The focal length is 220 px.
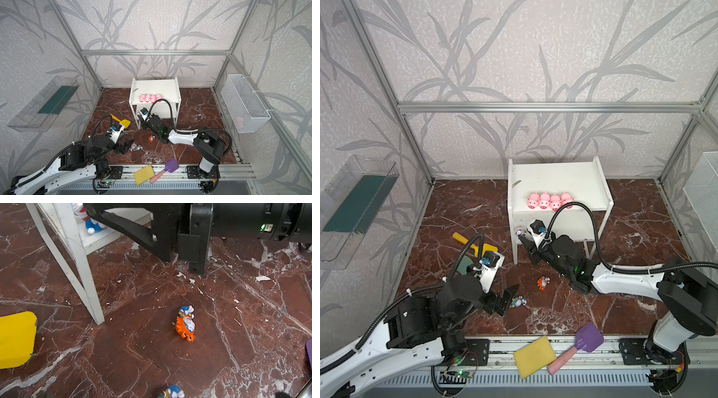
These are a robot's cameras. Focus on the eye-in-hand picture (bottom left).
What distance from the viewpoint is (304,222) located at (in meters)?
0.142

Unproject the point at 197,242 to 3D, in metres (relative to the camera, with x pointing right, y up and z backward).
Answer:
(0.027, 0.036, -0.142)

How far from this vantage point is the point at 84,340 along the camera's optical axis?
34.0 cm

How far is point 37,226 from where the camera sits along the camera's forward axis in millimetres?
392

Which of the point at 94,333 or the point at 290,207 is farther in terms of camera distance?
the point at 94,333

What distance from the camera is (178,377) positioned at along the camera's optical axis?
1.070 feet

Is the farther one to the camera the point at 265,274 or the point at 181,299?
the point at 265,274

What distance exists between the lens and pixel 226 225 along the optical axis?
0.154 m

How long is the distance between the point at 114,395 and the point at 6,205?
403 millimetres

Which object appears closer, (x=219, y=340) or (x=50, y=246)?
(x=219, y=340)

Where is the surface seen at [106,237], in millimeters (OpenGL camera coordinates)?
(-49, 59, -218)

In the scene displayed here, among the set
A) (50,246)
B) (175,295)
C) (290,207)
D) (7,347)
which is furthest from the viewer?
(50,246)

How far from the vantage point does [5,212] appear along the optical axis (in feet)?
1.422

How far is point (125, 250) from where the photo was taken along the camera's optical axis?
0.413 m

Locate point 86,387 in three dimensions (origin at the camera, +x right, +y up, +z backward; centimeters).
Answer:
(-9.2, -10.7, -31.4)

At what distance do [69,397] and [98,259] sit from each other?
210 millimetres

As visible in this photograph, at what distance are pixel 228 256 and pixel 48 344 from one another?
1.103 feet

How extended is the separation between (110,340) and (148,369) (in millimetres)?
70

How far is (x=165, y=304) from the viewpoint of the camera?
373 mm

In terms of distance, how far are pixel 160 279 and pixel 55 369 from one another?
20.2 centimetres

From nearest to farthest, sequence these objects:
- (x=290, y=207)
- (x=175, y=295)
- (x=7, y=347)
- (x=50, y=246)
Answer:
(x=290, y=207) < (x=7, y=347) < (x=175, y=295) < (x=50, y=246)

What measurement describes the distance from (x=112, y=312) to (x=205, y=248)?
0.797 ft

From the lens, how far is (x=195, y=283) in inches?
15.44
